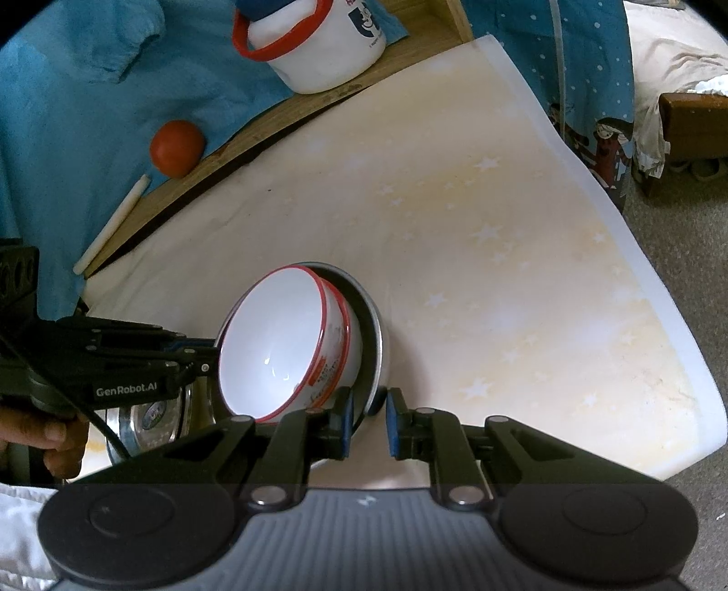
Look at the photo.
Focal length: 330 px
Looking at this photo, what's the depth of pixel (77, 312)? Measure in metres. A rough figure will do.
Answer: 0.48
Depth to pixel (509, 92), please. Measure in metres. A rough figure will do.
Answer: 0.20
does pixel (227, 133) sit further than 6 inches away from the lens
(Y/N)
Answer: Y
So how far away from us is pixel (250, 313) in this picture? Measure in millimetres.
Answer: 186
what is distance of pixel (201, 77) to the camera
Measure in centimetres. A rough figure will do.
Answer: 28
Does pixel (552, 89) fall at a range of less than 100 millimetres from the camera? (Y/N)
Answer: N
